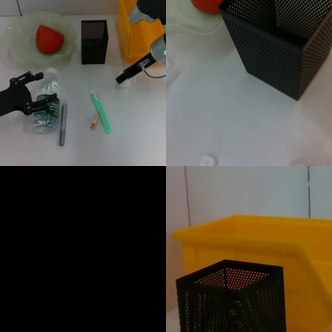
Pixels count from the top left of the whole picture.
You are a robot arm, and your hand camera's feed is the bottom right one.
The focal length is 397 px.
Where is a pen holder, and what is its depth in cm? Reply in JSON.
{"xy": [231, 324], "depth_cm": 32.8}
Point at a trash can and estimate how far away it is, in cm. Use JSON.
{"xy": [272, 258], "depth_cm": 44.9}
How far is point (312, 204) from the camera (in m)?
0.935
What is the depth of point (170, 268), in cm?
56.1
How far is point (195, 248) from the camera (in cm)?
50.3
